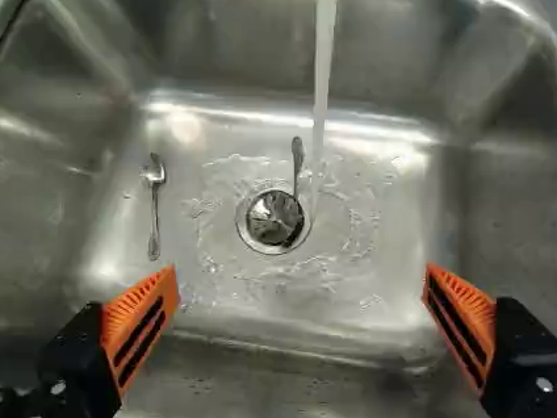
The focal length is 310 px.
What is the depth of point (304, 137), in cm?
49.4
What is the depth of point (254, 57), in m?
0.42
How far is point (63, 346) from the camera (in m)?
0.11
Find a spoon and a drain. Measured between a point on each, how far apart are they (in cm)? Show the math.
Spoon: pixel (153, 171), depth: about 47.5 cm
Drain: pixel (273, 224), depth: about 47.1 cm
Difference in the image plane: about 20.0 cm
Depth difference = 47.5 - 47.1 = 0.4 cm
Total distance = sqrt(difference in the image plane^2 + depth difference^2) = sqrt(20.0^2 + 0.4^2) = 20.0 cm
